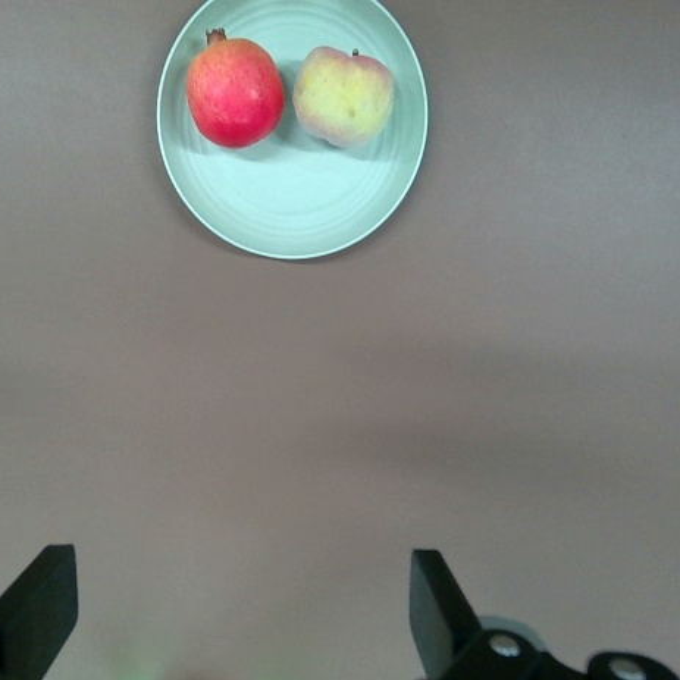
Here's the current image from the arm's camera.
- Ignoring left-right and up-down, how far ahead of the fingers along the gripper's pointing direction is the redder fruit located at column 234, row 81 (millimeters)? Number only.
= 287
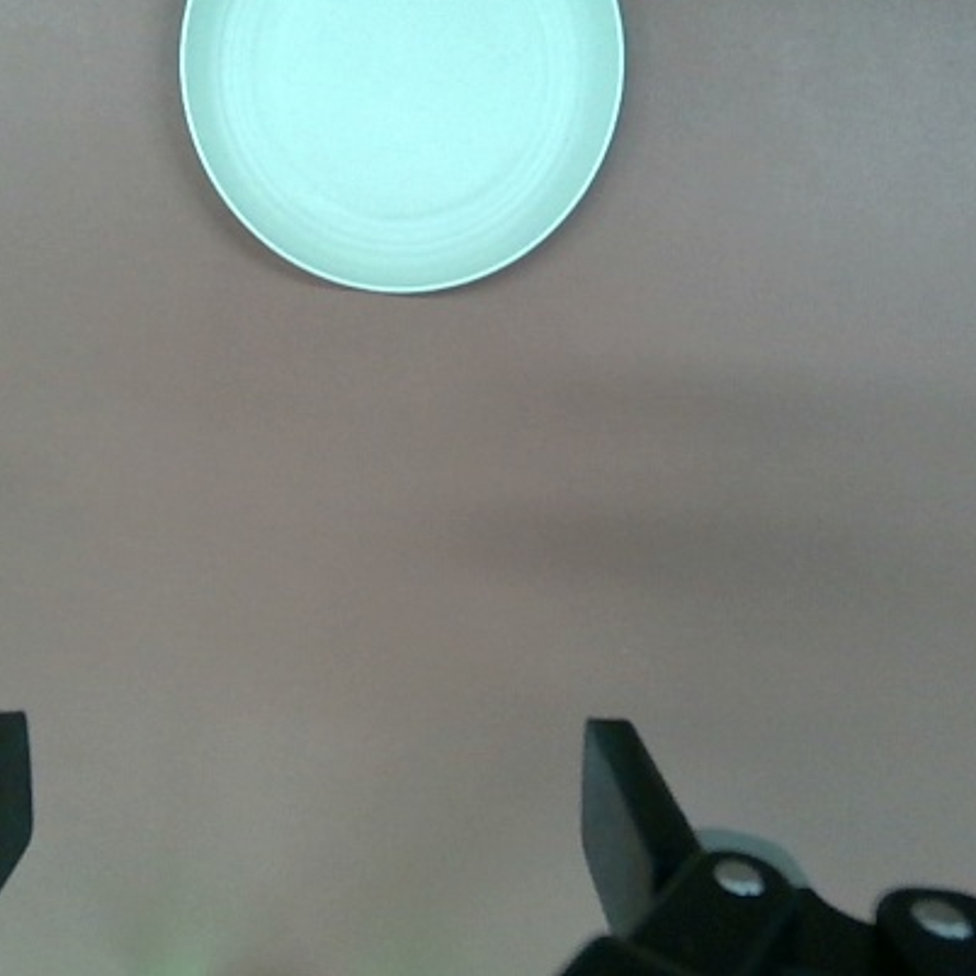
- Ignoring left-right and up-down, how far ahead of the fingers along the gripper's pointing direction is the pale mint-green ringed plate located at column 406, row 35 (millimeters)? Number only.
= 350
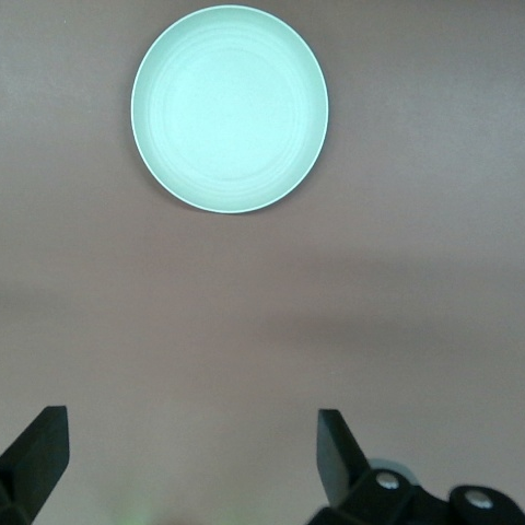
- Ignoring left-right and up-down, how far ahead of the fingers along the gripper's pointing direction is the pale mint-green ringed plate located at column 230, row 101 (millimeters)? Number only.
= 357
